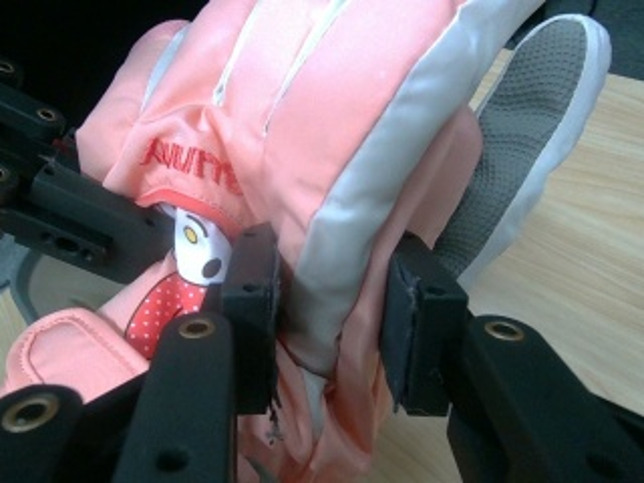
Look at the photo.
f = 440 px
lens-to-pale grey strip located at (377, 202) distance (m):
0.082
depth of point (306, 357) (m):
0.098
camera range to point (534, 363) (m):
0.063
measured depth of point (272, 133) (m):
0.085
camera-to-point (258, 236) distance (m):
0.089
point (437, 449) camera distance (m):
0.244
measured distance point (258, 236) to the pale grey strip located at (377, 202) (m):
0.025
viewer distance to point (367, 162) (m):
0.078
